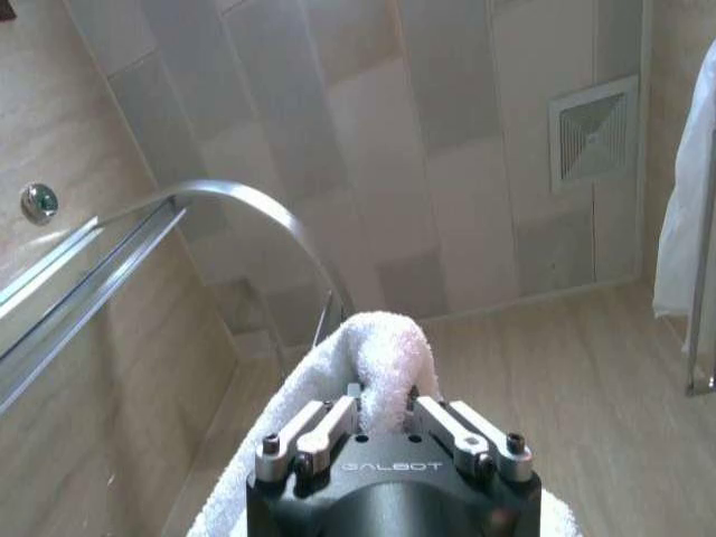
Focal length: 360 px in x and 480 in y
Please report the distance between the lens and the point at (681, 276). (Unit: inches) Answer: 31.4 in.
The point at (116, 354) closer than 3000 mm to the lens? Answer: Yes.
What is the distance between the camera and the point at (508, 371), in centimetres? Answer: 146.1 cm.
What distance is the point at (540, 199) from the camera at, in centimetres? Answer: 147.2 cm.
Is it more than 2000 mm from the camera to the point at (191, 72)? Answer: No.
